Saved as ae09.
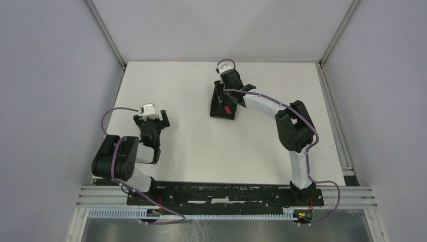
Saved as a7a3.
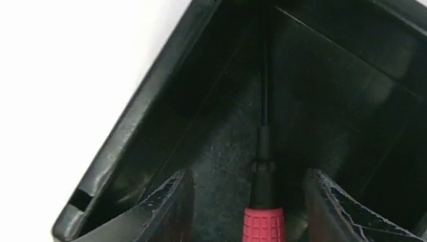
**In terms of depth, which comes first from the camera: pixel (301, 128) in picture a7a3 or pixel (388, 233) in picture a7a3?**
pixel (388, 233) in picture a7a3

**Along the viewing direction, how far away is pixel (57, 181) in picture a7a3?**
0.238 metres

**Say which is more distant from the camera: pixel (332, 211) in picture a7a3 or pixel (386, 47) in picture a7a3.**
pixel (386, 47) in picture a7a3

